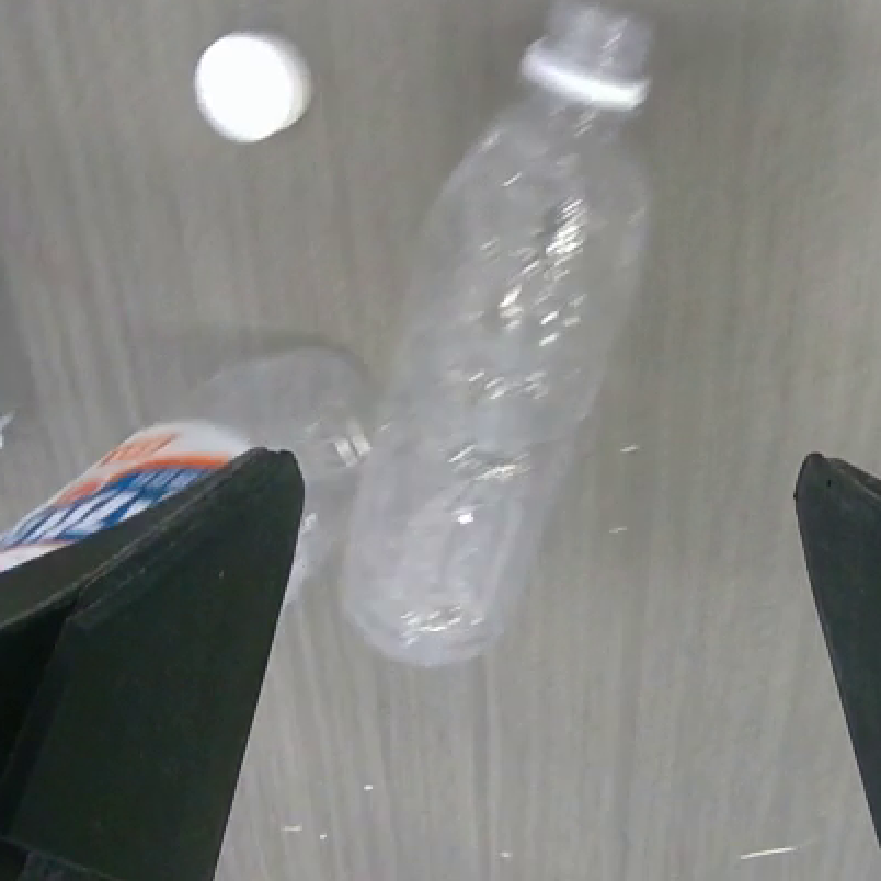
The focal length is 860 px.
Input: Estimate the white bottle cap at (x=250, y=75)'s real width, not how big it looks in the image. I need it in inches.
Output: About 1.4 in.
